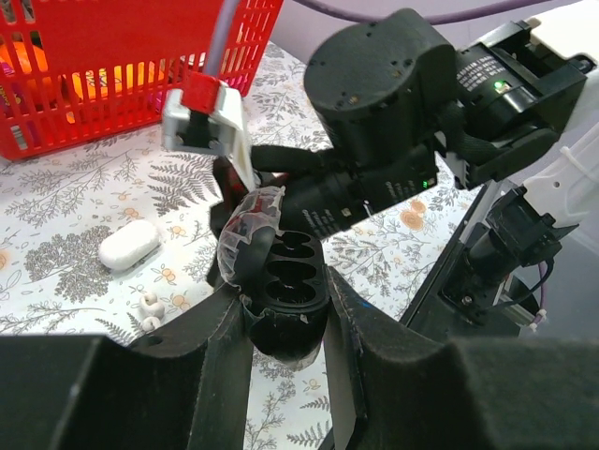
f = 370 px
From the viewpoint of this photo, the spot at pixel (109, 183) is 45 centimetres away.
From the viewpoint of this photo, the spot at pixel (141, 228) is 40 centimetres away.
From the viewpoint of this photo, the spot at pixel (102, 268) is 38 centimetres away.
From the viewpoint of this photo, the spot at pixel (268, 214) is 11 centimetres away.
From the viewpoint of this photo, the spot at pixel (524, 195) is 43 centimetres away.
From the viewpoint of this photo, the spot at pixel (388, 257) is 51 centimetres away.
